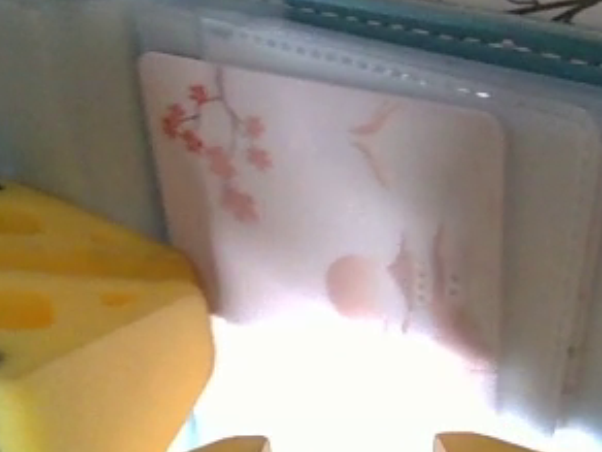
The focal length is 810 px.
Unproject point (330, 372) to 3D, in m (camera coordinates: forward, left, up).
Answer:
(0.123, -0.005, -0.022)

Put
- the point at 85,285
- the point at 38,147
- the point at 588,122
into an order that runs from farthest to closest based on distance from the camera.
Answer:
1. the point at 38,147
2. the point at 85,285
3. the point at 588,122

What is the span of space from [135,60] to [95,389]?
0.149ft

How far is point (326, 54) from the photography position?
0.097 meters

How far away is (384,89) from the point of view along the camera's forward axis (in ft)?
0.310

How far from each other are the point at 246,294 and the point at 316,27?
0.144 feet

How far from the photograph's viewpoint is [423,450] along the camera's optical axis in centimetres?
12.3

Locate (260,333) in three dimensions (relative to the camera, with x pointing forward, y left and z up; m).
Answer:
(0.126, 0.006, -0.016)

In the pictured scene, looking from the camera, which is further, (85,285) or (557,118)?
(85,285)

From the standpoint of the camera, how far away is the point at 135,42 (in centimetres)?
11.3

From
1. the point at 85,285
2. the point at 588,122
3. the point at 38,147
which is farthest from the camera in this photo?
the point at 38,147

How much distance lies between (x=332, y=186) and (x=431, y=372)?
0.030 metres

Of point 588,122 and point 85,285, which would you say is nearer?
point 588,122

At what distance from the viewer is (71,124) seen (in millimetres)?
126

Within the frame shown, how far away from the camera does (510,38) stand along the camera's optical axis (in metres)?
0.086

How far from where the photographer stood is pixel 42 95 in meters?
0.126

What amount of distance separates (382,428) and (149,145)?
5.6 centimetres

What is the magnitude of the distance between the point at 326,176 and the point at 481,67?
26mm

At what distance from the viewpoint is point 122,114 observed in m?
0.121

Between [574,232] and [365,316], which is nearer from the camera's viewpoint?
[574,232]

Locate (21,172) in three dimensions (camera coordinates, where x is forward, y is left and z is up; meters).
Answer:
(0.138, 0.047, 0.009)

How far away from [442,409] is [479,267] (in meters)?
0.026

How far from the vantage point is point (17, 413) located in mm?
89
